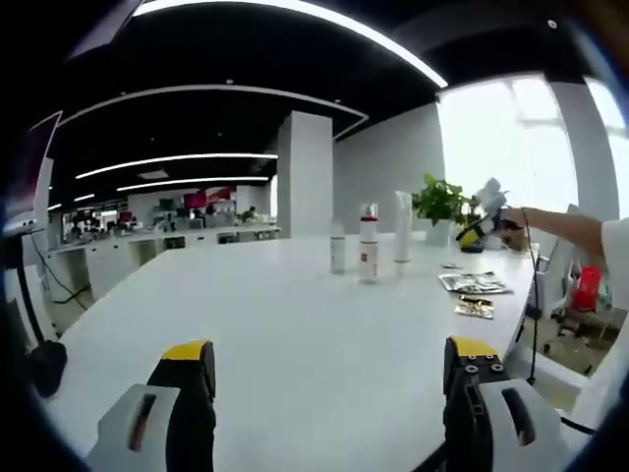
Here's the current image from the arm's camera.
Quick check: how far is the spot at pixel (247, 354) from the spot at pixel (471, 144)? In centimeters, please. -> 257.5 centimeters.
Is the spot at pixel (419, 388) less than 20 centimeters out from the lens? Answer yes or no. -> Yes.
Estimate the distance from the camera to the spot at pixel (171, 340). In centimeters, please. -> 17.9 centimeters.
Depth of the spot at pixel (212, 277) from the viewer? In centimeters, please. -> 43.7 centimeters.
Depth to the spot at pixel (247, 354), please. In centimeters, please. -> 18.2 centimeters.
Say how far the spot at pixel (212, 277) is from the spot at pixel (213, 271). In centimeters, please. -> 5.2 centimeters.
